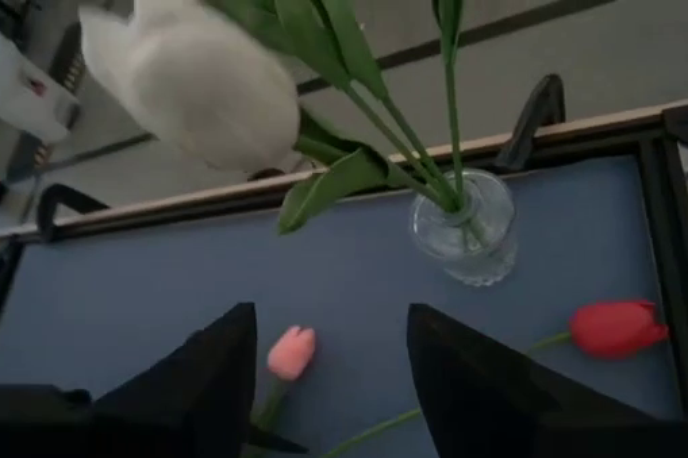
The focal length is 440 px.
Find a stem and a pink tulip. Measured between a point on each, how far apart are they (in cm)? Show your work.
Stem: pixel (331, 454), depth ≈ 35.5 cm
Pink tulip: pixel (292, 351), depth ≈ 37.9 cm
Offset in the image plane ≈ 8.4 cm
Depth offset = 37.9 − 35.5 = 2.4 cm
Total distance = √(offset in the image plane² + depth offset²) = √(8.4² + 2.4²) = 8.7 cm
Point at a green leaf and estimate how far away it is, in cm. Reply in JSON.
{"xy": [361, 65], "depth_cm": 22.3}
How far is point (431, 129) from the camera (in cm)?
143.6
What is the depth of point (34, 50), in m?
3.80
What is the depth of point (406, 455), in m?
0.33
